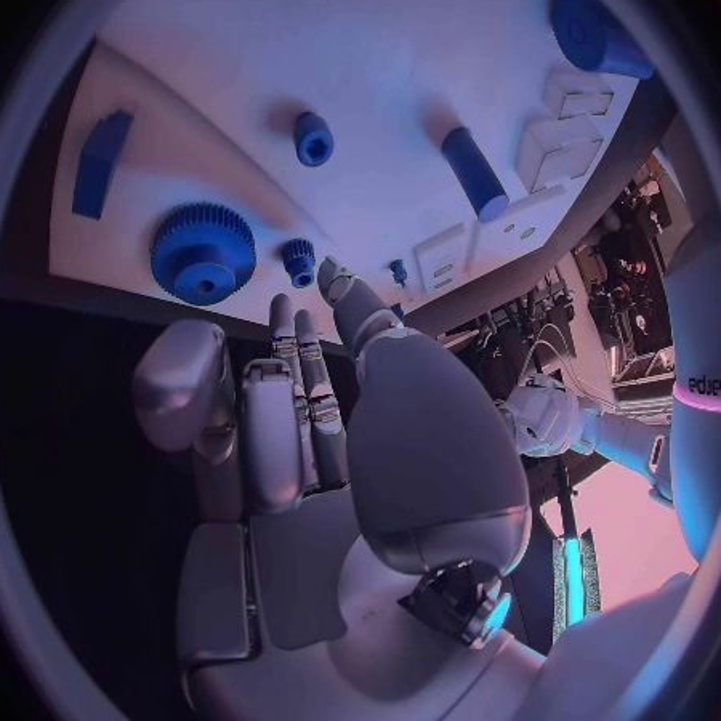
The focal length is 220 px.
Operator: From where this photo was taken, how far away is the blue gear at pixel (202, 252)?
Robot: Approx. 0.085 m
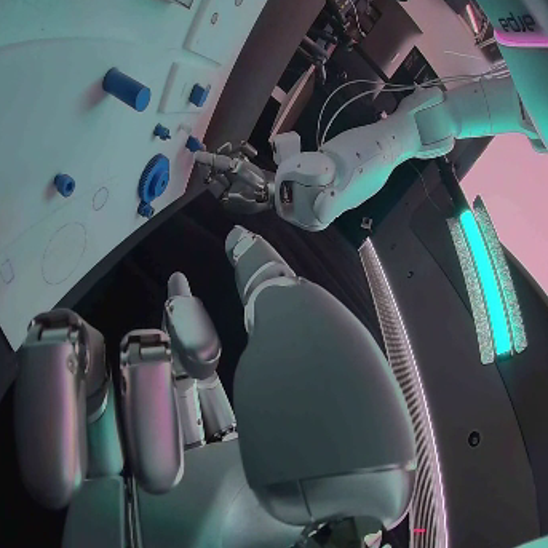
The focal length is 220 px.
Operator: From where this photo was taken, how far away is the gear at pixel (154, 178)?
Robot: Approx. 0.257 m
